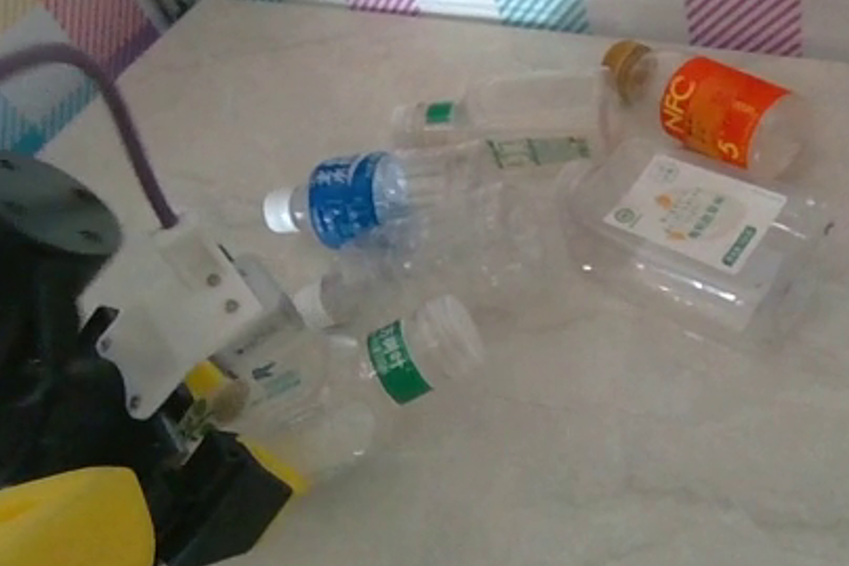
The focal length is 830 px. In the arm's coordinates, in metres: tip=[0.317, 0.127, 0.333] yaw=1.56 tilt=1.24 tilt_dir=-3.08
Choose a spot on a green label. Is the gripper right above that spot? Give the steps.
Green label: pixel (389, 352)
Spot straight below the gripper: below the picture
Error right in the picture: about -0.127 m
Error up in the picture: about 0.185 m
Picture right, in the arm's axes = (cos(yaw), sin(yaw)) = (cos(1.56), sin(1.56)) = (0.011, 1.000)
Picture up, in the arm's axes = (-sin(yaw), cos(yaw)) = (-1.000, 0.011)
Move = error right * picture right + error up * picture up = -0.127 * (0.011, 1.000) + 0.185 * (-1.000, 0.011) = (-0.186, -0.125) m
Target = tip + move = (0.317, 0.127) + (-0.186, -0.125) = (0.131, 0.002) m
Length of the move = sqrt((-0.186)^2 + (-0.125)^2) = 0.224 m
Lined up (within 0.02 m)? 0.224 >= 0.02, so no
